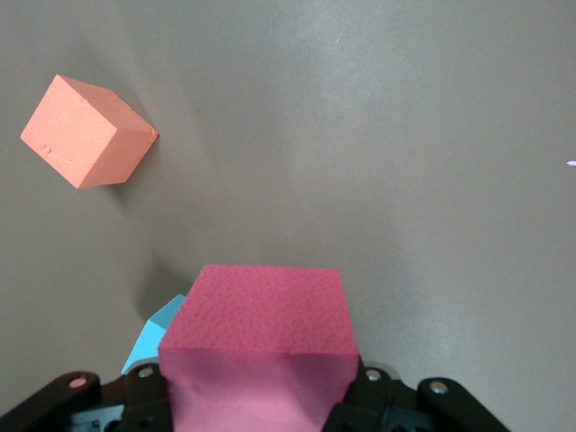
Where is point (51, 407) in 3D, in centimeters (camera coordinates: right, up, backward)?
(-6.5, -5.1, -9.4)

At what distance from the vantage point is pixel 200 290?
0.136 m

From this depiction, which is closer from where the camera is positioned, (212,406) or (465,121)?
(212,406)

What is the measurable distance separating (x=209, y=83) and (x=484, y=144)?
23.2 centimetres

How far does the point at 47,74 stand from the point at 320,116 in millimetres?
252

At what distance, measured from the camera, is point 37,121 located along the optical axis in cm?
26.0

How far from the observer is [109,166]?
28.2 centimetres

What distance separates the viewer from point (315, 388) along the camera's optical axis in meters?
0.106

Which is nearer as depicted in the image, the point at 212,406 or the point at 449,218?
the point at 212,406

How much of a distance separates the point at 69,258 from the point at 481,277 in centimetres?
39.3

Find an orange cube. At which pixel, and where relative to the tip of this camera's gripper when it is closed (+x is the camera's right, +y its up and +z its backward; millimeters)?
(88, 133), offset (-139, 126, -92)

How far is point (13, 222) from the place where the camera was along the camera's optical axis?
351mm

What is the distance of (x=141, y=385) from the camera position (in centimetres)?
10.7

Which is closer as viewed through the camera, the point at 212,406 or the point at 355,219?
the point at 212,406

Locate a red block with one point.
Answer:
[259, 346]

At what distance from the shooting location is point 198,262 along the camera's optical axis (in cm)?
33.2

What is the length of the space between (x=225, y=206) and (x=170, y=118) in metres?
0.091

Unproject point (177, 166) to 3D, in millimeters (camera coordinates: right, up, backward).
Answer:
(-102, 48, -315)

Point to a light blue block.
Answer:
(153, 336)

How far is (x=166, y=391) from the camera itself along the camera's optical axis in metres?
0.107
